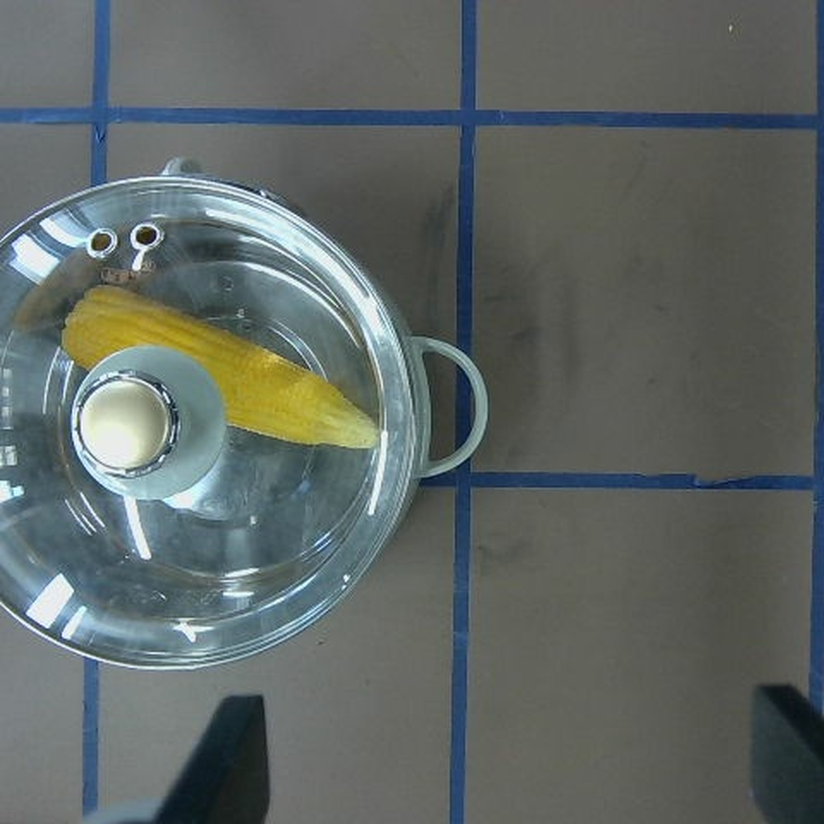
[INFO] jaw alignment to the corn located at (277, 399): 4.1 in to the left; 1.6 in up
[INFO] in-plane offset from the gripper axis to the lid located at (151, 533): 7.3 in to the left; 1.7 in down
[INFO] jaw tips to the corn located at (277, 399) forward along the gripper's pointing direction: 10.9 in
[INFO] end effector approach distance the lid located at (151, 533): 12.2 in
